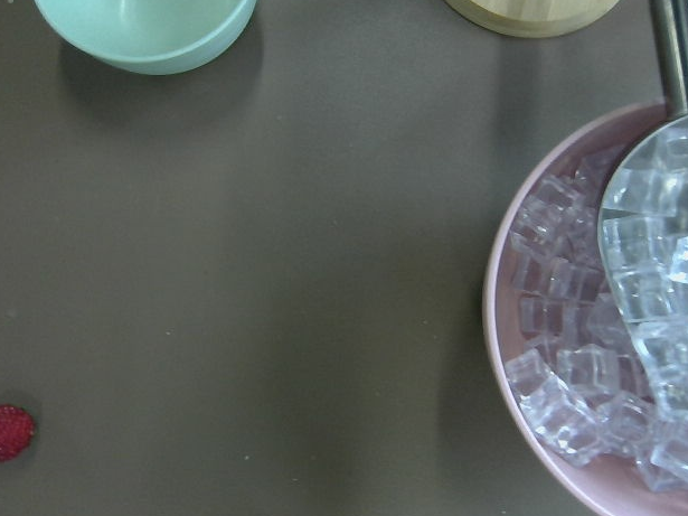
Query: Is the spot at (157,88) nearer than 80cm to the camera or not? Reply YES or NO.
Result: YES
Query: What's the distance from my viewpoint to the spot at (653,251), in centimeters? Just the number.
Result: 23.7
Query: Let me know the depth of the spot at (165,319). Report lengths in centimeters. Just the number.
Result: 32.8
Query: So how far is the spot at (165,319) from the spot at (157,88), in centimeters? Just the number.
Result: 15.4
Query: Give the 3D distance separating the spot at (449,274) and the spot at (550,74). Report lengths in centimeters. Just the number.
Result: 15.1
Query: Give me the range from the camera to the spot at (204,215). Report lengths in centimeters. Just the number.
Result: 33.5
